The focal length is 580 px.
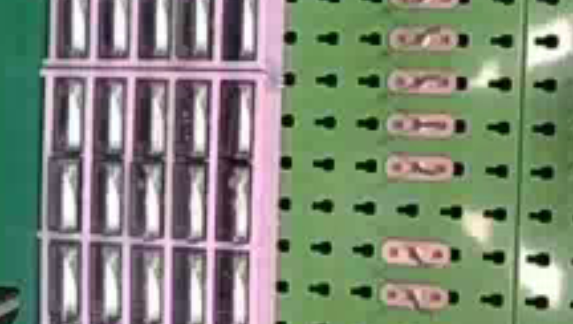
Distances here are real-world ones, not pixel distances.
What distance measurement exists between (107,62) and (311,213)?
0.960 feet

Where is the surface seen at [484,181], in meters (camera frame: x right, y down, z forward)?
(0.227, 0.023, 0.665)

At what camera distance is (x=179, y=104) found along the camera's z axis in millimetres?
543

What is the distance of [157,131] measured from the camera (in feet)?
1.779

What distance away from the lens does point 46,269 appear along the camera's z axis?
1.859 feet

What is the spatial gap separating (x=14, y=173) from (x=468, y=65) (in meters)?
0.497

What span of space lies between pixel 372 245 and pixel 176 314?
253 millimetres

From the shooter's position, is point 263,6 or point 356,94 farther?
point 356,94

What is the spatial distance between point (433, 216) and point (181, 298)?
0.303m

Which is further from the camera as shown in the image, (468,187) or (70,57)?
(468,187)

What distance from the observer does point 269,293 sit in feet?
2.082

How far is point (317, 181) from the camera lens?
68.6 centimetres

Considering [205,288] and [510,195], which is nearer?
[205,288]

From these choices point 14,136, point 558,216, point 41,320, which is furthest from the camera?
point 558,216

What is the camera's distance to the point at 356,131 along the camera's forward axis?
67.8cm

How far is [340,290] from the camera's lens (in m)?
0.689

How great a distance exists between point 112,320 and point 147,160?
160 millimetres

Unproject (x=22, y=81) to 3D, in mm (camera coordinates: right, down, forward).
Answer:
(-249, -76, 530)

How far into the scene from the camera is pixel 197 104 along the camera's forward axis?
53.6 cm

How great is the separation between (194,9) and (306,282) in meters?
0.347

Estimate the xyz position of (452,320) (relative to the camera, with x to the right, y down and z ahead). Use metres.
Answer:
(0.192, 0.183, 0.677)

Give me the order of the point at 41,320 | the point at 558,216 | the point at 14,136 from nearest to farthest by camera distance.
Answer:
the point at 14,136, the point at 41,320, the point at 558,216

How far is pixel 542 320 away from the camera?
66.6cm
